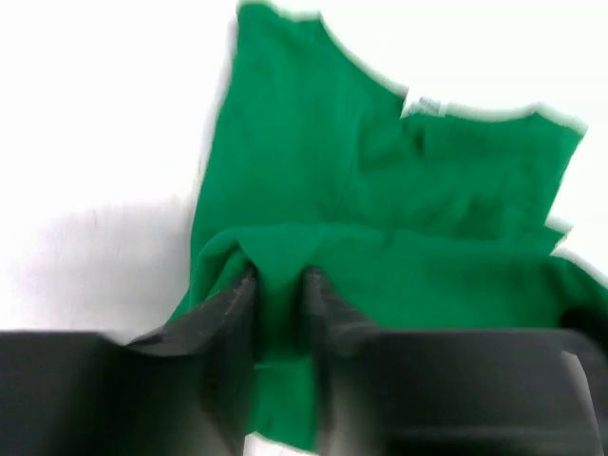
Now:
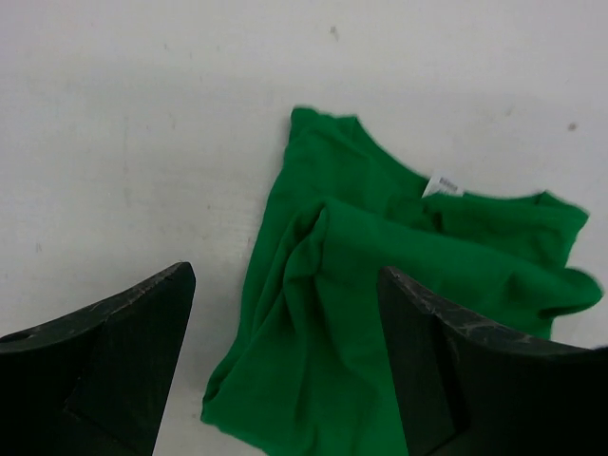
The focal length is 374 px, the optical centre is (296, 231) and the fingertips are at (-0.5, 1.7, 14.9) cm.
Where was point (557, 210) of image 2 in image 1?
[550, 133]
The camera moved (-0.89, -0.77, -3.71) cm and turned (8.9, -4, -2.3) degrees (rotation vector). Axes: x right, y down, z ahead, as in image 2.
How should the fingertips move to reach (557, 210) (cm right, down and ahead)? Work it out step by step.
In image 1: (550, 133)
Lens distortion: small
Corrected for the turn = (550, 133) rotated by (-8.9, 4, 2.3) degrees = (585, 201)
Disparity in x = 585 − 557 = 28 px
Pixels from centre = 585 − 296 = 289 px
Depth = (focal length × move right − pixels from centre × move ahead) / disparity = (374 × (-0.89) − 289 × (-3.71)) / 28 = (-332.86 − (-1072.19)) / 28 = 739.33 / 28 = 26.4 cm
Right of the camera ≈ 18.7 cm
Down from the camera ≈ -1.5 cm
From the fingertips = (right, down, depth) − fingertips = (18.7, -1.5, 26.4) − (-0.5, 1.7, 14.9) = (19.2, -3.2, 11.5) cm
Is that point where the fingertips would close? no
